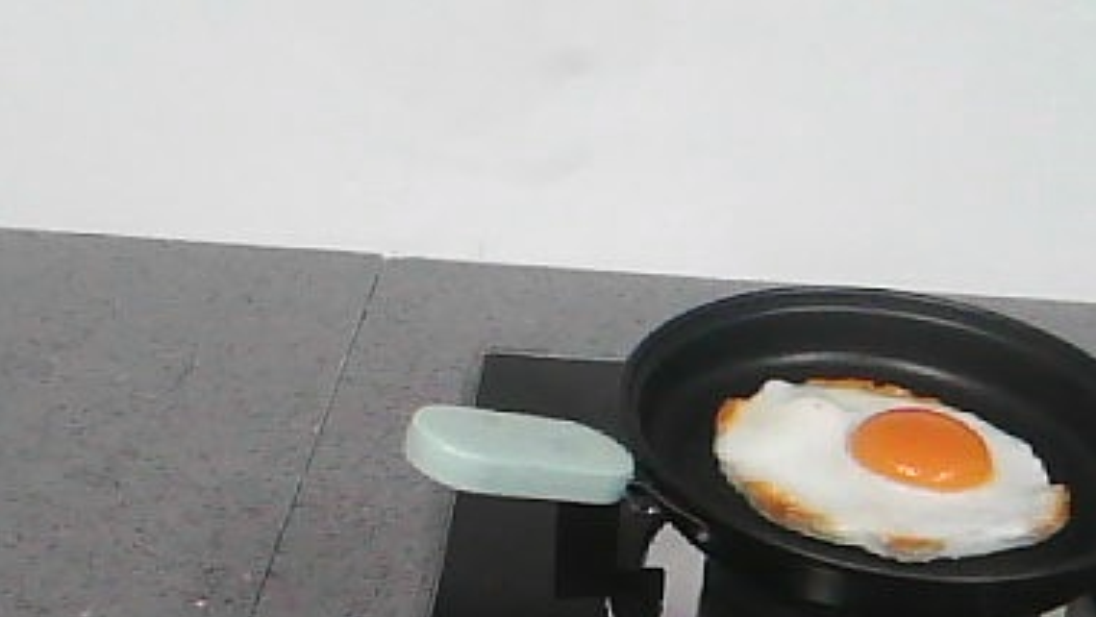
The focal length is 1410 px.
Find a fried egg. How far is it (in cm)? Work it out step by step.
Pixel: (852, 462)
Endpoints: (716, 421), (1065, 521)
Size in pixels = sqrt((1065 - 716)^2 + (521 - 421)^2) = 363 px
Physical size: about 10.8 cm
Distance = focal length * physical size / size in pixels = 1410 * 10.8 / 363 = 42.0 cm
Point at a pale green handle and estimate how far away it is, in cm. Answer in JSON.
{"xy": [468, 448], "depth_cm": 34.7}
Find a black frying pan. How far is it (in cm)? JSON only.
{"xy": [993, 364], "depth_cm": 47.6}
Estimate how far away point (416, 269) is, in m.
0.71
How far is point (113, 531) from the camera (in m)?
0.52
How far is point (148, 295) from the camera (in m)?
0.67
